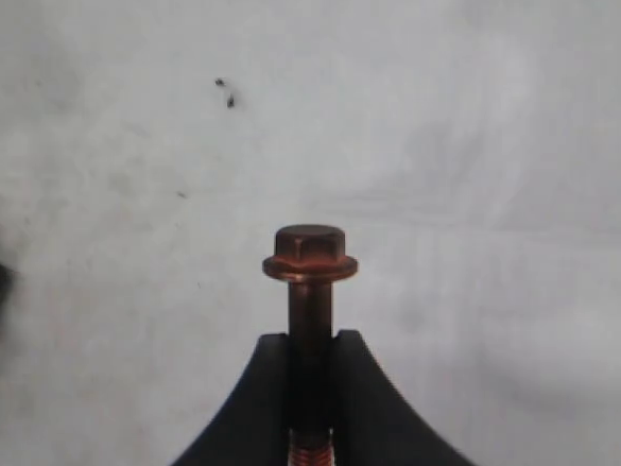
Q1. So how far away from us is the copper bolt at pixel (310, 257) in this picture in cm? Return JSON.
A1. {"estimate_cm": 10.0}

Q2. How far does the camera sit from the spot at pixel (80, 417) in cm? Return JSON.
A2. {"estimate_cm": 22.5}

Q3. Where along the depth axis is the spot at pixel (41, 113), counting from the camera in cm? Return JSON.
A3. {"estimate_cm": 22.7}

